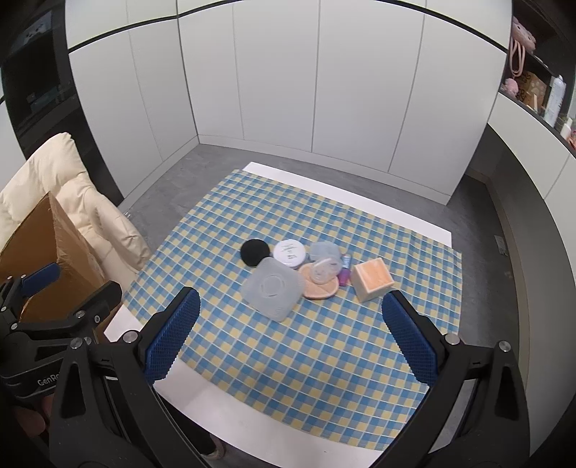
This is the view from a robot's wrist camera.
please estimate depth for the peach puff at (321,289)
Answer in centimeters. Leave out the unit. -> 33.3
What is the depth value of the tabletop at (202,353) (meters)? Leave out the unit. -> 0.276
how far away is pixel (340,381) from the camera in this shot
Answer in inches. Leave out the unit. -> 9.9
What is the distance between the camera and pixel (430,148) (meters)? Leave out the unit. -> 0.943
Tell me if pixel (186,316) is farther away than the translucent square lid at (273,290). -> No
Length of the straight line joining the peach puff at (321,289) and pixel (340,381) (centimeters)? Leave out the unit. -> 14.9
